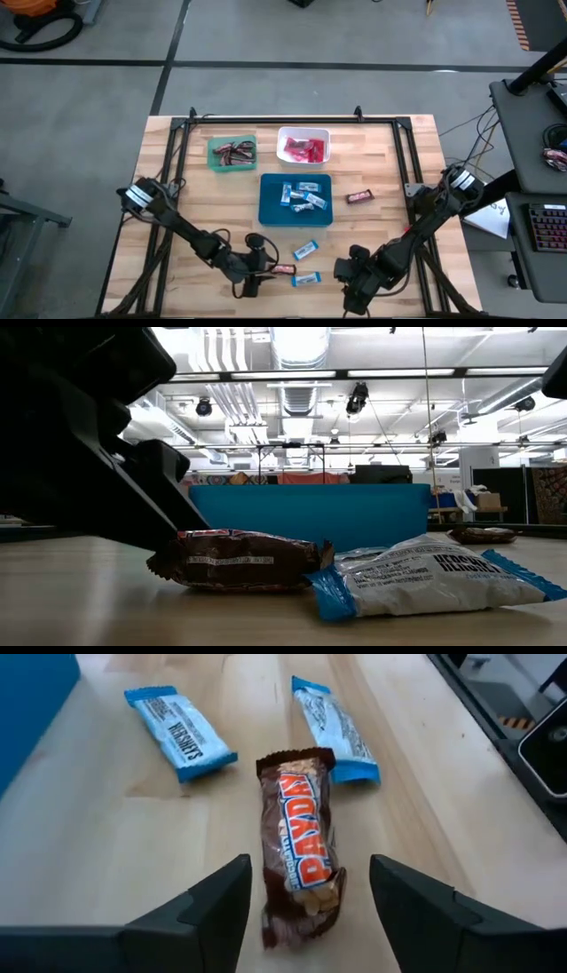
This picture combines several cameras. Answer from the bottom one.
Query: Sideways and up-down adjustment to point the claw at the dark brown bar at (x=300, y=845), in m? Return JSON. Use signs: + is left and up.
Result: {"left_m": 0.005, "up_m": 0.008}
